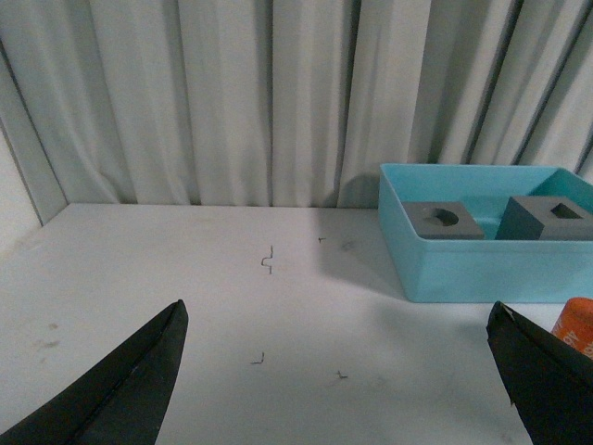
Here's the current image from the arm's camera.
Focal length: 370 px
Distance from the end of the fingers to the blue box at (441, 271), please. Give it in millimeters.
383
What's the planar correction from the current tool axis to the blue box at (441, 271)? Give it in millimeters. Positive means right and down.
[167, 198]
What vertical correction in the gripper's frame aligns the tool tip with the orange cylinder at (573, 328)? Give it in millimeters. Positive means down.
197
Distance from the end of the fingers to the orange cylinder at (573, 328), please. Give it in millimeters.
378
